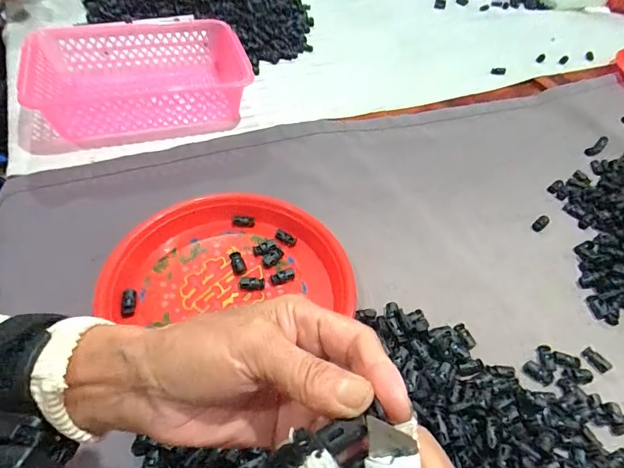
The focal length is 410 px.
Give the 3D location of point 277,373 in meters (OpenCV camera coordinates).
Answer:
(-0.014, 0.056, 0.165)

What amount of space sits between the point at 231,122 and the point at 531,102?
1.792ft

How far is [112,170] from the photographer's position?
551 millimetres

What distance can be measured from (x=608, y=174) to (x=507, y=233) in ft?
0.764

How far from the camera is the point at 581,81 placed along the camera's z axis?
810mm

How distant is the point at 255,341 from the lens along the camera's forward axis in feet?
0.544

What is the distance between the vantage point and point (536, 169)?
0.633 metres

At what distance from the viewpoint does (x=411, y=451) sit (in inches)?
5.93

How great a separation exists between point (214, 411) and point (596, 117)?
82.4 centimetres

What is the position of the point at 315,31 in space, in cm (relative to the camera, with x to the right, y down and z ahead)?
(0.7, -44.2, 88.9)

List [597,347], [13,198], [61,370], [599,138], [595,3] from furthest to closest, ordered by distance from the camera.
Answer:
[595,3] > [599,138] > [13,198] > [597,347] > [61,370]

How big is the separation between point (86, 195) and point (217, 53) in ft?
1.221

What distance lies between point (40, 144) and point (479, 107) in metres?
0.712

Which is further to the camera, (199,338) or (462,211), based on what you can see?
(462,211)

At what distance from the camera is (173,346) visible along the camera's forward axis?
0.577 feet

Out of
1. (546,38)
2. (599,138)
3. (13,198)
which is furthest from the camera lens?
(546,38)

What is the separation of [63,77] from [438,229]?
0.634 metres

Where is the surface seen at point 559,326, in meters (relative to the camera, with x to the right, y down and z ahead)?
(0.277, 0.104, 0.455)

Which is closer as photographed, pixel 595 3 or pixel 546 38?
pixel 546 38

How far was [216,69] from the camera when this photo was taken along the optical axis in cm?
76.0

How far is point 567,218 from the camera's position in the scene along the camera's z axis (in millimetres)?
574

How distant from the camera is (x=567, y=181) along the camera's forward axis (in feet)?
2.041

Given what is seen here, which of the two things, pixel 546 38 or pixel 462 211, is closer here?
pixel 462 211
